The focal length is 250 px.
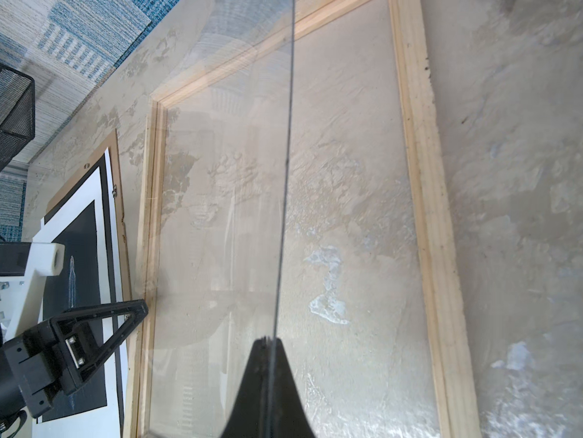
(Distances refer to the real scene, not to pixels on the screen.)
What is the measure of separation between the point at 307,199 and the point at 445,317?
127 millimetres

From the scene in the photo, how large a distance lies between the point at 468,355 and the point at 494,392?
21 mm

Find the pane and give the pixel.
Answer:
(283, 163)

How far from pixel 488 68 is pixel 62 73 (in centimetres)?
69.4

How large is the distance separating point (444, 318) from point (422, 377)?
1.57 inches

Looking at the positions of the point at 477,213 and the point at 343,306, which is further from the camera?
the point at 343,306

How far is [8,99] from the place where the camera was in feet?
1.43

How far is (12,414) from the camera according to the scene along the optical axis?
0.19m

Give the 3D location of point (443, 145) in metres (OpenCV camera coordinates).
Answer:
(0.107, -0.049, 0.187)

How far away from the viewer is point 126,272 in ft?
1.10

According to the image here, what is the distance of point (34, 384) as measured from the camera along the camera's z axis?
0.599ft

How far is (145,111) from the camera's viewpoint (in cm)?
37.1

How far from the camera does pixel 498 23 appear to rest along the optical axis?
182mm

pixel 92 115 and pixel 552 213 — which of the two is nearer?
pixel 552 213

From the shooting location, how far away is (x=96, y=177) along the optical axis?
41.2cm

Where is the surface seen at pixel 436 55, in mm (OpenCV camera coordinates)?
(108, -116, 196)

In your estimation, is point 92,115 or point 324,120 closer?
point 324,120

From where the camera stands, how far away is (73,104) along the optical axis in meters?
0.52
